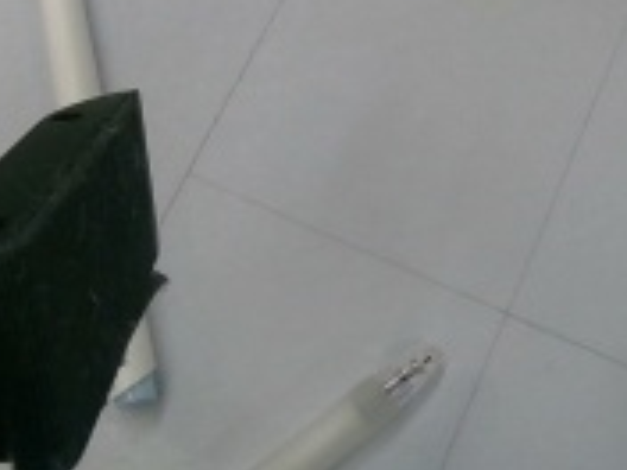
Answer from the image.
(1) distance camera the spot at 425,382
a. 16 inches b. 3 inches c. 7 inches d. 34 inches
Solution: c
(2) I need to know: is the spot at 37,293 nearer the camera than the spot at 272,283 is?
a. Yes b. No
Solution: a
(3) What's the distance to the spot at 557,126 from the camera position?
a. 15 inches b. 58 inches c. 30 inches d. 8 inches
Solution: d
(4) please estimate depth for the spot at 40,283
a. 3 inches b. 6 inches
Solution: a
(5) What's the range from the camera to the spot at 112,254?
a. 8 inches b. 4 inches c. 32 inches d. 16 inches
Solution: b
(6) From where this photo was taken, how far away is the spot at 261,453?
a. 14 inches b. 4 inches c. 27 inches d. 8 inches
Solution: d
